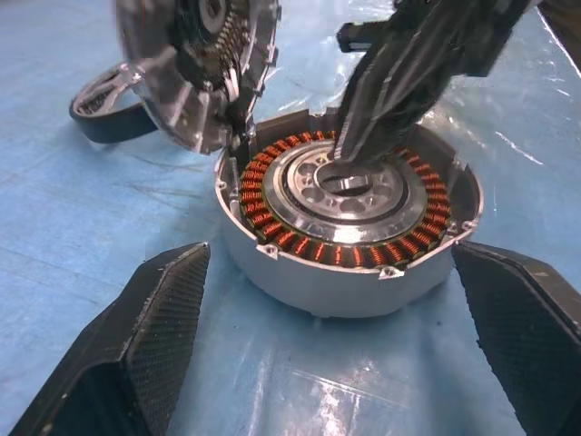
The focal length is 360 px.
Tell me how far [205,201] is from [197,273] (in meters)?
0.073

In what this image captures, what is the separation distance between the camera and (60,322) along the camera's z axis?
0.117m

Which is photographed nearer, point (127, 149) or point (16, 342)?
point (16, 342)

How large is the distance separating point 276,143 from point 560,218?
13.5cm

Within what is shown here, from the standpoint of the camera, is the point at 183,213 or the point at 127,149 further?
the point at 127,149

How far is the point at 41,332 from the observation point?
0.374 feet

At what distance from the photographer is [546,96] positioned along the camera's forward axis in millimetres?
260

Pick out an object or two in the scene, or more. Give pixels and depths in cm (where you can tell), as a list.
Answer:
- spoked rotor (109,104)
- hinged round lid (195,63): 10.3 cm
- motor housing (349,232): 11.4 cm

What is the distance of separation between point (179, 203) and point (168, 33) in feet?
0.281

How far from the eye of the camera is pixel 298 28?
1.139ft

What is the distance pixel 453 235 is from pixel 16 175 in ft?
0.639

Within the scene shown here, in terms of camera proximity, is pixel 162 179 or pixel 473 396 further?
pixel 162 179

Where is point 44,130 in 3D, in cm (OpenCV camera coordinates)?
(-13.9, -5.1, 19.9)

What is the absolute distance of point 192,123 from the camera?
0.343 ft

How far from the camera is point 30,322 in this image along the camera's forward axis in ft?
0.381

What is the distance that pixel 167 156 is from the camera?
0.186 m

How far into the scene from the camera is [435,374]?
111 mm

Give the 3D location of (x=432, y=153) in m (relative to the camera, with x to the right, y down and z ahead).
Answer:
(0.057, -0.027, 0.145)
